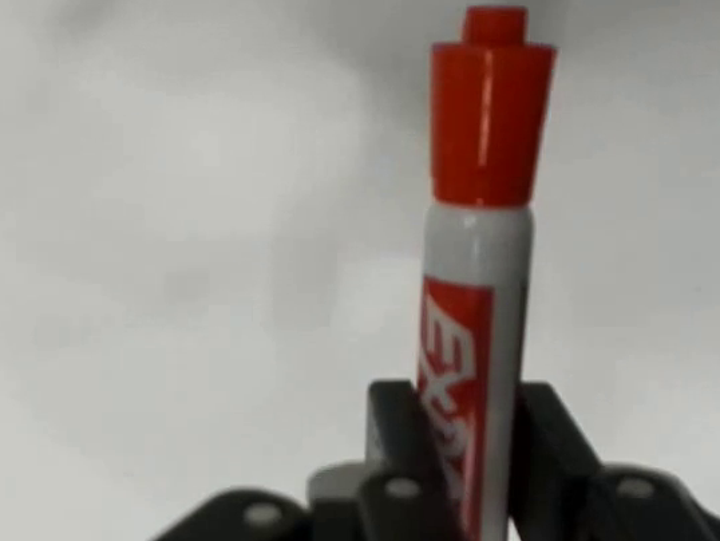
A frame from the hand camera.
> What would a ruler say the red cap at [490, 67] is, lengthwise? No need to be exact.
It comes to about 3 centimeters.
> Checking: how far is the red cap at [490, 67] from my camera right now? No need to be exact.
The camera is 14 centimeters from the red cap at [490, 67].
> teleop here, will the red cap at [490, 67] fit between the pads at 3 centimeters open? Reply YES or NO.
YES
